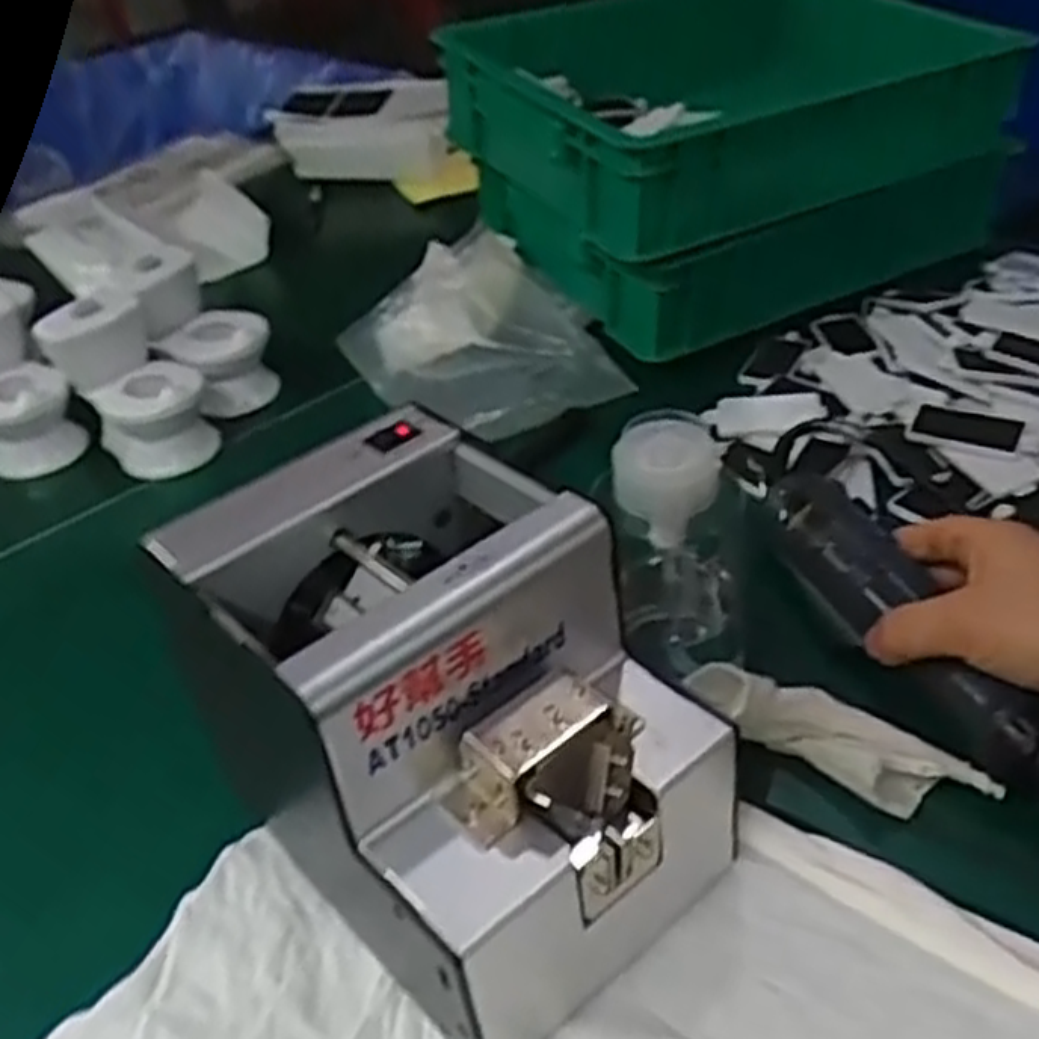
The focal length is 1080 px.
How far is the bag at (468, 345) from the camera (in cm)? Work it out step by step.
Endpoints: (431, 241), (597, 405)
Real size ≈ 15.9 cm
Size in pixels = √((597 − 431)² + (405 − 241)²) = 233 px
Depth = focal length × real size ÷ size in pixels = 1080 × 15.9 ÷ 233 = 73.7 cm
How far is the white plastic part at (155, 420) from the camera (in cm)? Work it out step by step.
Endpoints: (141, 366), (175, 477)
Real size ≈ 7.5 cm
Size in pixels = √((175 − 141)² + (477 − 366)²) = 116 px
Depth = focal length × real size ÷ size in pixels = 1080 × 7.5 ÷ 116 = 69.8 cm
